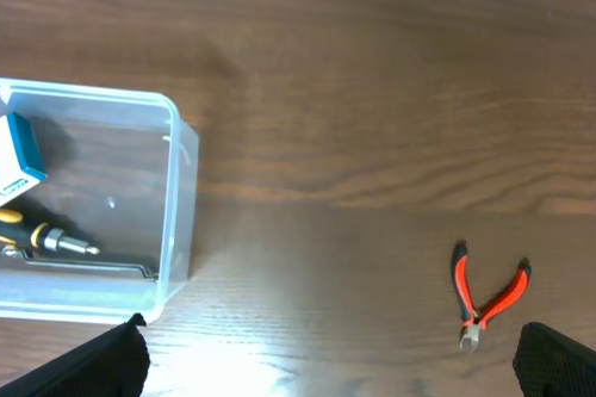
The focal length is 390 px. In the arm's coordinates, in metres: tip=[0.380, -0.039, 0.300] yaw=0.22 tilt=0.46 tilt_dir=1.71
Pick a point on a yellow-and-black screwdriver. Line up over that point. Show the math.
Yellow-and-black screwdriver: at (4, 225)
Where the gripper would land: (317, 256)
Offset right in the image ≈ -0.304 m
Offset up in the image ≈ 0.030 m
Image right, in the arm's axes = (cos(yaw), sin(yaw)) = (cos(0.22), sin(0.22)) = (0.976, 0.218)
Image up, in the arm's axes = (-sin(yaw), cos(yaw)) = (-0.218, 0.976)
Move = offset right × image right + offset up × image up = -0.304 × (0.976, 0.218) + 0.030 × (-0.218, 0.976) = (-0.303, -0.037) m
Target = tip + move = (0.380, -0.039) + (-0.303, -0.037) = (0.077, -0.076) m
Length of the move = √((-0.303)² + (-0.037)²) = 0.305 m
Lined up before the move (within 0.02 m)? 0.305 ≥ 0.02, so no
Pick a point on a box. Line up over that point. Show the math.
Box: at (118, 142)
Where the gripper would land: (317, 256)
Offset right in the image ≈ -0.208 m
Offset up in the image ≈ 0.117 m
Image right, in the arm's axes = (cos(yaw), sin(yaw)) = (cos(0.22), sin(0.22)) = (0.976, 0.218)
Image up, in the arm's axes = (-sin(yaw), cos(yaw)) = (-0.218, 0.976)
Move = offset right × image right + offset up × image up = -0.208 × (0.976, 0.218) + 0.117 × (-0.218, 0.976) = (-0.229, 0.069) m
Target = tip + move = (0.380, -0.039) + (-0.229, 0.069) = (0.151, 0.030) m
Length of the move = √((-0.229)² + 0.069²) = 0.239 m
Lined up before the move (within 0.02 m)? 0.239 ≥ 0.02, so no
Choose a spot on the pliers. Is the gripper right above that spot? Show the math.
Pliers: at (472, 321)
Where the gripper would land: (317, 256)
Offset right in the image ≈ 0.163 m
Offset up in the image ≈ -0.066 m
Image right, in the arm's axes = (cos(yaw), sin(yaw)) = (cos(0.22), sin(0.22)) = (0.976, 0.218)
Image up, in the arm's axes = (-sin(yaw), cos(yaw)) = (-0.218, 0.976)
Move = offset right × image right + offset up × image up = 0.163 × (0.976, 0.218) + (-0.066) × (-0.218, 0.976) = (0.173, -0.029) m
Target = tip + move = (0.380, -0.039) + (0.173, -0.029) = (0.553, -0.068) m
Length of the move = √(0.173² + (-0.029)²) = 0.175 m
Lined up (within 0.02 m)? 0.175 ≥ 0.02, so no
